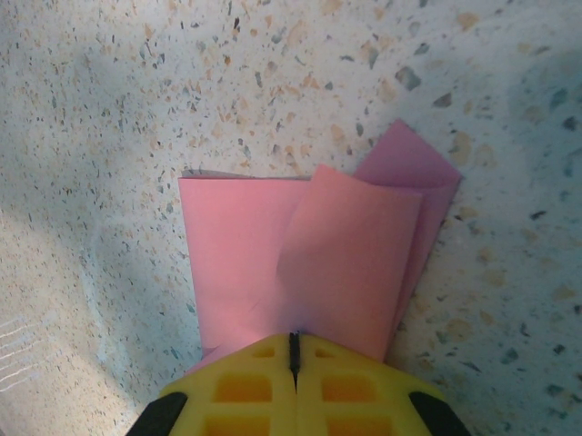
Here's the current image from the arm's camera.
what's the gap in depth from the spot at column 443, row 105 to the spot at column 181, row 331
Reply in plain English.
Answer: Roughly 6.9 cm.
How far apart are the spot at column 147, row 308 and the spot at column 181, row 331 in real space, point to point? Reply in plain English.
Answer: About 2.1 cm apart.
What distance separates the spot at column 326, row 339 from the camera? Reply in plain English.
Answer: The camera is 8.6 cm from the spot at column 326, row 339.
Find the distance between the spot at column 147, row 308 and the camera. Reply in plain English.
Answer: Approximately 14.1 cm.
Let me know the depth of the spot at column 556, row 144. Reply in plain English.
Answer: I'd estimate 5.3 cm.
